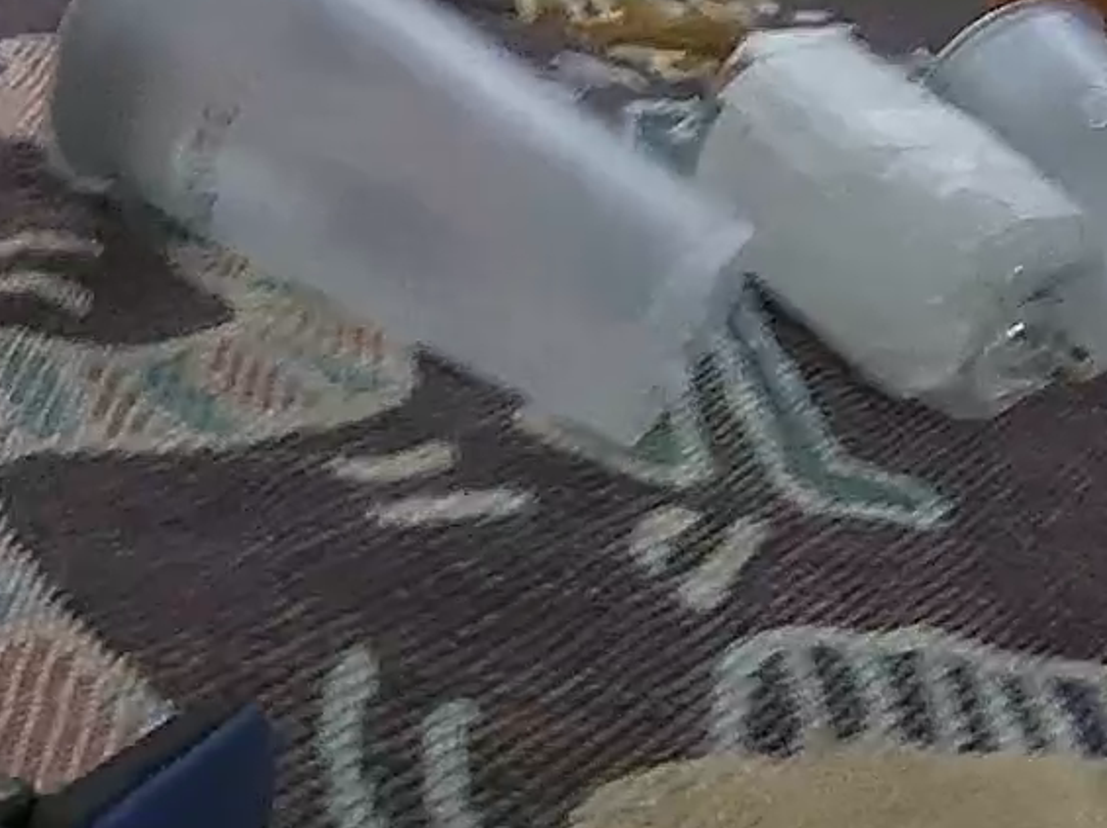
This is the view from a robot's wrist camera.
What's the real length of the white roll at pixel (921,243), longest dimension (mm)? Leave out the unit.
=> 104
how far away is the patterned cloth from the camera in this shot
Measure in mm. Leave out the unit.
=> 235
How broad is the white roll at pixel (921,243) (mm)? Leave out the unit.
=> 67
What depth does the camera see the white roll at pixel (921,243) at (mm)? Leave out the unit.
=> 341
